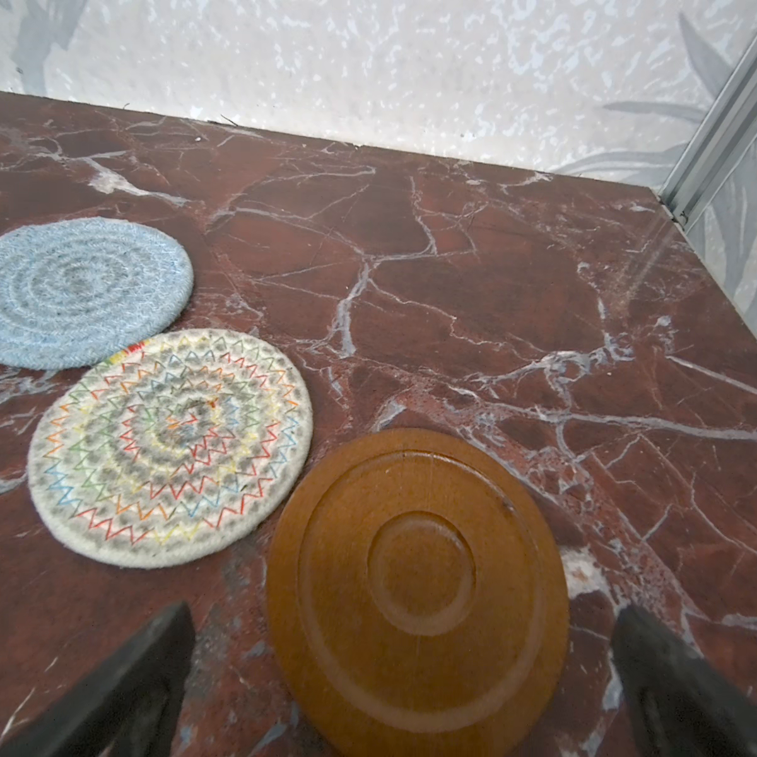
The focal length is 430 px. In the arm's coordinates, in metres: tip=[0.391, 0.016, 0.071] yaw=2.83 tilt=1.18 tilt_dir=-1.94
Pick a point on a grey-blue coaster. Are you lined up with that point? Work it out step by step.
Grey-blue coaster: at (65, 290)
Spot straight below the gripper: (369, 671)
Offset right in the image ≈ -0.159 m
Offset up in the image ≈ 0.152 m
Image right, in the arm's axes = (cos(yaw), sin(yaw)) = (cos(2.83), sin(2.83)) = (-0.952, 0.307)
Image up, in the arm's axes = (-sin(yaw), cos(yaw)) = (-0.307, -0.952)
Move = offset right × image right + offset up × image up = -0.159 × (-0.952, 0.307) + 0.152 × (-0.307, -0.952) = (0.105, -0.194) m
New position = tip + move = (0.391, 0.016) + (0.105, -0.194) = (0.496, -0.178) m
Distance to move = √(0.105² + (-0.194)²) = 0.221 m
Lined up (within 0.02 m)? 0.221 ≥ 0.02, so no
